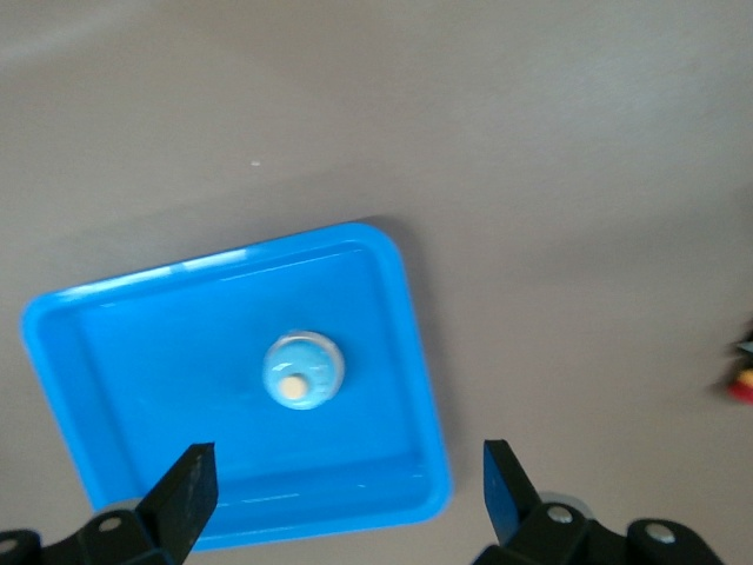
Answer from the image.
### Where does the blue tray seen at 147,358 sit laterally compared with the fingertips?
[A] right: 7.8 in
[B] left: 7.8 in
[B]

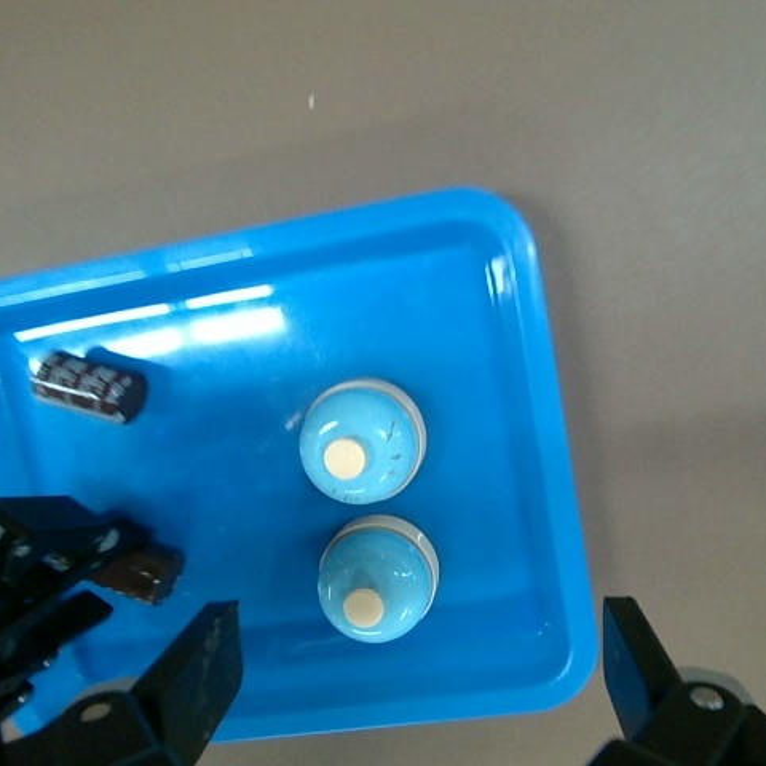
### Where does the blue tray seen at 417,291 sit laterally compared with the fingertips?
left: 0.4 in

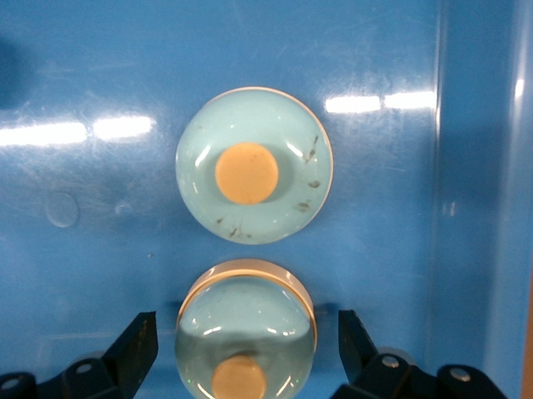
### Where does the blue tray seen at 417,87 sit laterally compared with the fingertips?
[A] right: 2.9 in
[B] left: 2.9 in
[A]

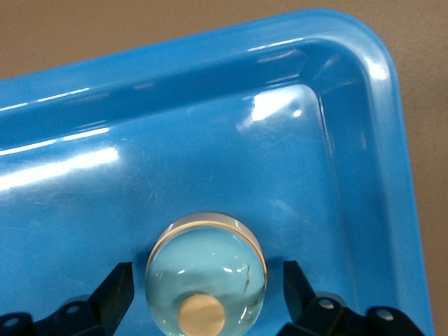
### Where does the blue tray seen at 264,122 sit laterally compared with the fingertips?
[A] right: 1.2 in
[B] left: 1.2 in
[A]

